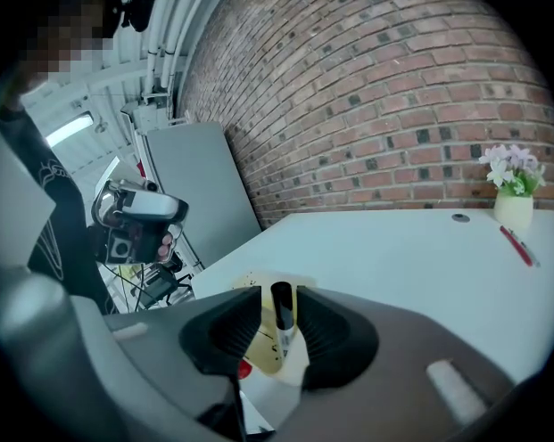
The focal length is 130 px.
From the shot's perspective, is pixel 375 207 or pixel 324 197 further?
pixel 324 197

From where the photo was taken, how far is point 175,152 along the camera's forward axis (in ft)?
1.990

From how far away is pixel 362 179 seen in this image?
445 mm

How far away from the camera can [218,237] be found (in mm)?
793

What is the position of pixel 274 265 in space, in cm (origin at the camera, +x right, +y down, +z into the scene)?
(-0.8, 13.0, 38.7)

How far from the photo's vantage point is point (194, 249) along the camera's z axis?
69.2cm

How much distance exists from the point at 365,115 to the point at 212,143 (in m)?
0.840

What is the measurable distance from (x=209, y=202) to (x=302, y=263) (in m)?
0.665

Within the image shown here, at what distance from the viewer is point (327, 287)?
25.2 cm

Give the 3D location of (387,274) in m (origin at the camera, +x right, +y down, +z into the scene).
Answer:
(0.216, 0.106, 0.211)

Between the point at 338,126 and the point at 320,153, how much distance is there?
0.131 metres

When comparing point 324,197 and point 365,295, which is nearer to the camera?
point 365,295

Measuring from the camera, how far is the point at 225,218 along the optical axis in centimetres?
82.7

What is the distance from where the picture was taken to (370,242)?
0.315m

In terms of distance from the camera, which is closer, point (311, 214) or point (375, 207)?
point (375, 207)

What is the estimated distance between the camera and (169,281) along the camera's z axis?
3.356 feet

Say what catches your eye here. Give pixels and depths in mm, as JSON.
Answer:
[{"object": "pen", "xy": [281, 315], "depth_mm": 100}]

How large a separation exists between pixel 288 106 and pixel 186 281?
2.545 meters
